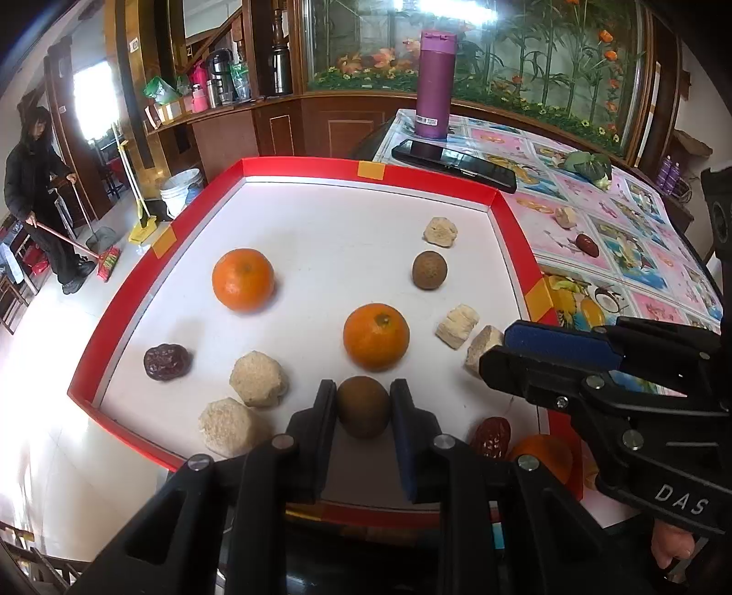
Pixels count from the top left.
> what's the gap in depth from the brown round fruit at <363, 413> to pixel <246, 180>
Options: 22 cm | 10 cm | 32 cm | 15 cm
15 cm
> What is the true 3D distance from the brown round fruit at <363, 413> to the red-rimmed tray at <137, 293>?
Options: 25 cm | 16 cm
16 cm
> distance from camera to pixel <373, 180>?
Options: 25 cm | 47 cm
25 cm
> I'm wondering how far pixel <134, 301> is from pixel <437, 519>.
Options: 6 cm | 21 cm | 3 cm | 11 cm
21 cm
